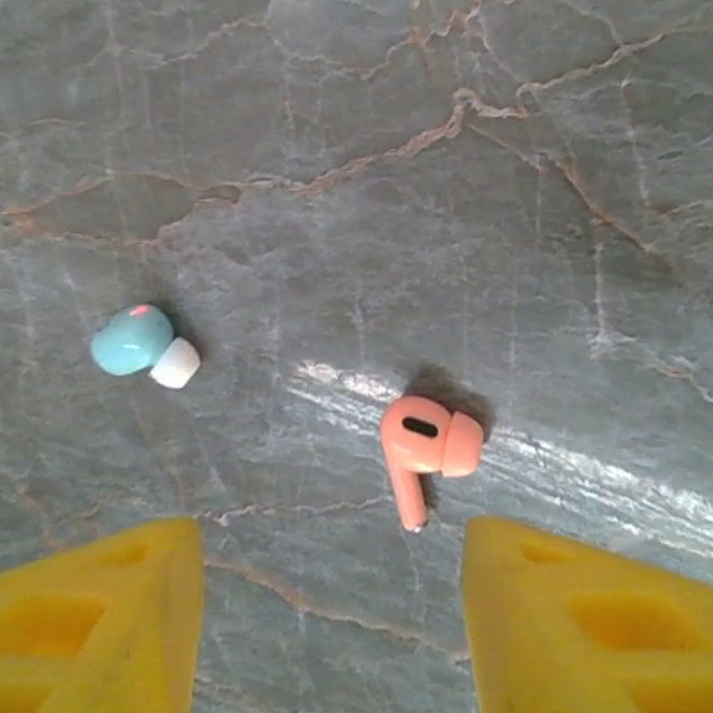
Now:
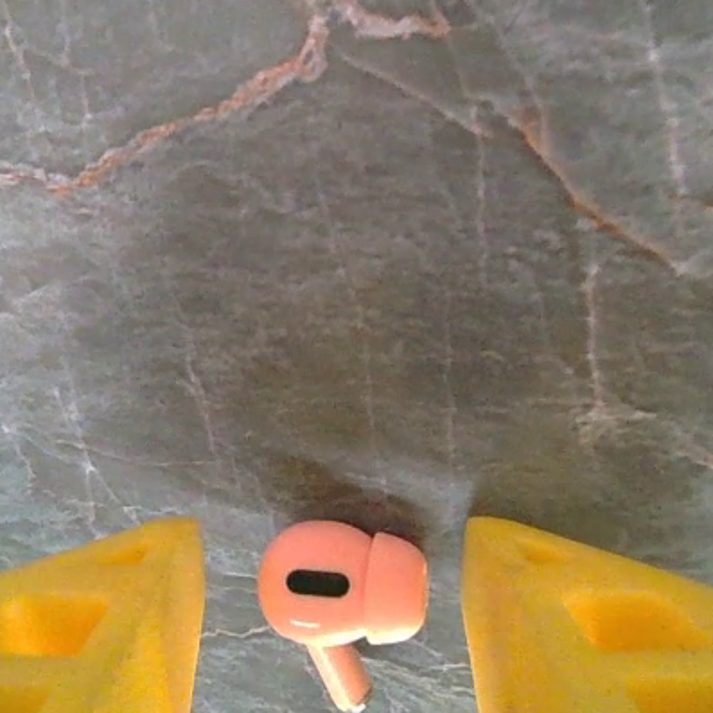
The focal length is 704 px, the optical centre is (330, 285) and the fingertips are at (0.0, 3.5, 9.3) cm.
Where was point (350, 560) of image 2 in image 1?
[440, 420]
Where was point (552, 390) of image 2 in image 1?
[575, 322]
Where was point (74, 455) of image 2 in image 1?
[268, 365]
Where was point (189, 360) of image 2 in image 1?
[357, 299]
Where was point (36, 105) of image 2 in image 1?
[294, 143]
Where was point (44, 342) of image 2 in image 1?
[266, 285]
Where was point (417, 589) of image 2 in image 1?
[477, 447]
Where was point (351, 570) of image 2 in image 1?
[440, 425]
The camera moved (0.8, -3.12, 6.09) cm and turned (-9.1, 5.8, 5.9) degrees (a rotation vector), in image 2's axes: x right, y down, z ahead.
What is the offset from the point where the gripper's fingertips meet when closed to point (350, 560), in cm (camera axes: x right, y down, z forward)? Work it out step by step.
In image 1: (440, 420)
Lens distortion: small
Without the rotation = (440, 420) rotated by (9.1, -5.8, -5.9) degrees = (374, 298)
Shift in y = 298 - 560 = -262 px
Pixels from centre = 298 - 285 = 13 px
Depth = (focal length * move down - pixels from centre * move ahead) / shift = (704 * (-3.12) - 13 * 6.09) / (-262) = (-2196.48 - 79.17) / (-262) = -2275.65 / (-262) = 8.7 cm
Right of the camera = (x - centre x) * depth / focal length = (350 - 330) * 8.7 / 704 = 0.2 cm
Down from the camera = (y - centre y) * depth / focal length = (560 - 285) * 8.7 / 704 = 3.4 cm
Offset = (right, down, depth) - fingertips = (0.2, 3.4, 8.7) - (0.0, 3.5, 9.3) = (0.2, -0.1, -0.6) cm
Between the fingers? yes
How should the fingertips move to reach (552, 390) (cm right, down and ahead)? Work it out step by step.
In image 1: (575, 322)
Lens distortion: small
Without the rotation = (575, 322) rotated by (9.1, -5.8, -5.9) degrees = (496, 189)
Shift in y = 189 - 390 = -201 px
Pixels from centre = 189 - 285 = -96 px
Depth = (focal length * move down - pixels from centre * move ahead) / shift = (704 * (-3.12) - (-96) * 6.09) / (-201) = (-2196.48 - (-584.64)) / (-201) = -1611.84 / (-201) = 8.0 cm
Right of the camera = (x - centre x) * depth / focal length = (552 - 330) * 8.0 / 704 = 2.5 cm
Down from the camera = (y - centre y) * depth / focal length = (390 - 285) * 8.0 / 704 = 1.2 cm
Offset = (right, down, depth) - fingertips = (2.5, 1.2, 8.0) - (0.0, 3.5, 9.3) = (2.5, -2.3, -1.3) cm
Between the fingers? no
